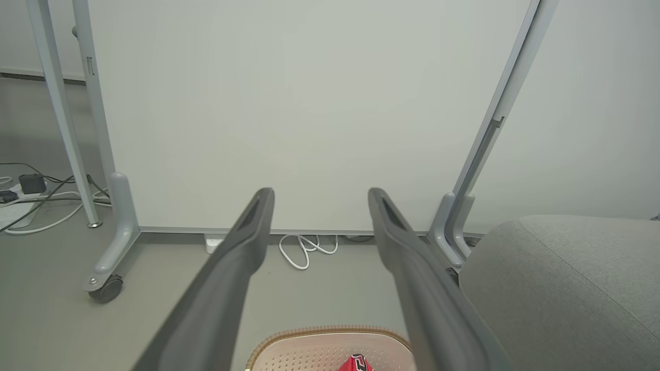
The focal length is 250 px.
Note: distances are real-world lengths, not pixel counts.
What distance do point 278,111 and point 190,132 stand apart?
21.7cm

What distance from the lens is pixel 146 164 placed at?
2.028 feet

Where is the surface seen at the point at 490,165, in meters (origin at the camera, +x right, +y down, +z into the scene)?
(0.513, -0.040, 0.803)

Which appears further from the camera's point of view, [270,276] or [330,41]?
[270,276]

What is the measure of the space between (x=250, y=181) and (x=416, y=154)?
481mm

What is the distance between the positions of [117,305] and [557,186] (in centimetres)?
139.0

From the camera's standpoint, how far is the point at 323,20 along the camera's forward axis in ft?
1.77

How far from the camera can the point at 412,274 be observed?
0.214 ft

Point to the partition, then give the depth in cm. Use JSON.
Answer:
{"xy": [289, 103], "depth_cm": 60.9}

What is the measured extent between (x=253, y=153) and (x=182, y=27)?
307 mm

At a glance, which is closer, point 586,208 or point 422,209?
point 422,209

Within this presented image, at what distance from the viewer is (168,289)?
0.62 meters

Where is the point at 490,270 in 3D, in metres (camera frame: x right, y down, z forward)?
(0.350, 0.202, 0.543)

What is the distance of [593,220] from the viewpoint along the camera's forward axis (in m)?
0.55

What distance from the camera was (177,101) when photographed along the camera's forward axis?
1.848ft

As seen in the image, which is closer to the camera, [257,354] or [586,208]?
[257,354]

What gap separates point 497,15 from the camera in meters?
0.59

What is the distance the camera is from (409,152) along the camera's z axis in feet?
2.39
